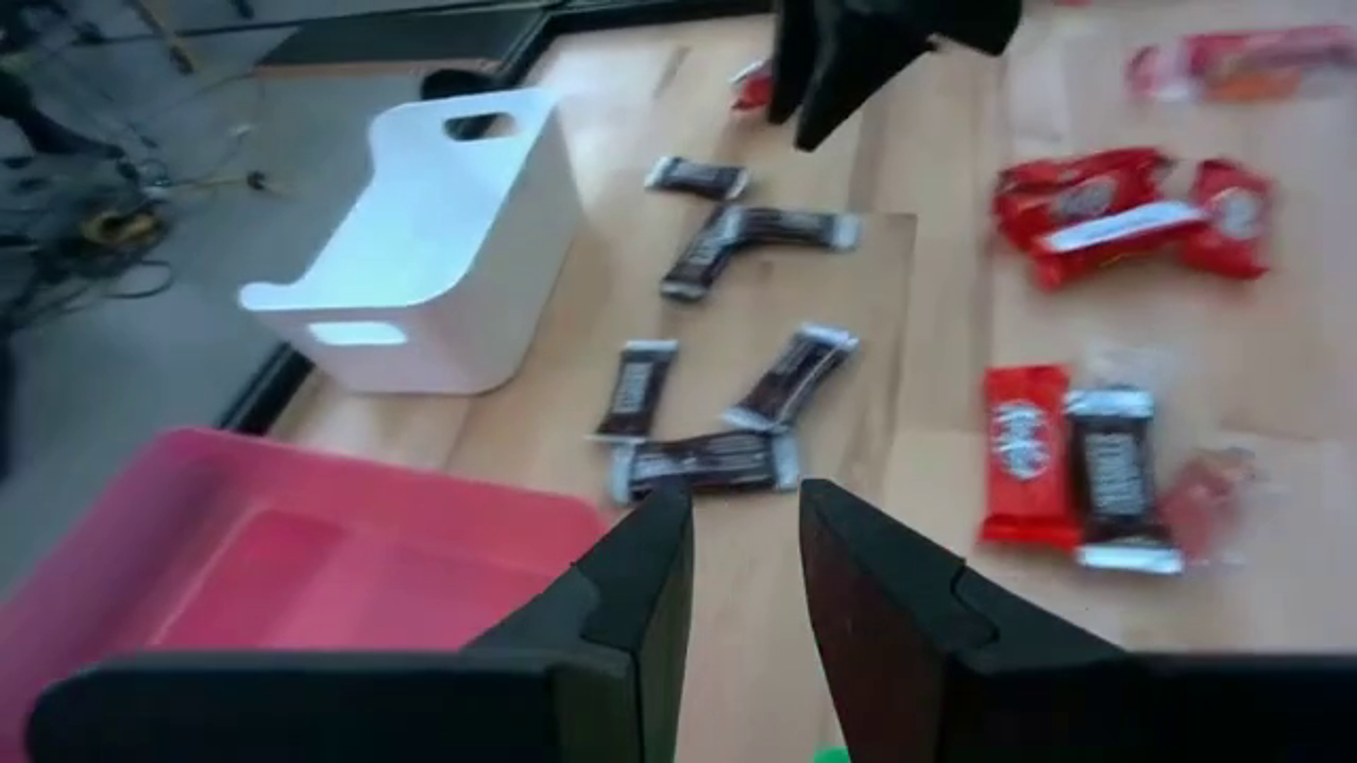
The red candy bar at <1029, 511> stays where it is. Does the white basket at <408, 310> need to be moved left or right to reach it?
right
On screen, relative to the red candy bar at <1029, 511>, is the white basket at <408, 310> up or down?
up
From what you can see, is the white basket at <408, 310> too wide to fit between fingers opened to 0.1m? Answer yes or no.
yes
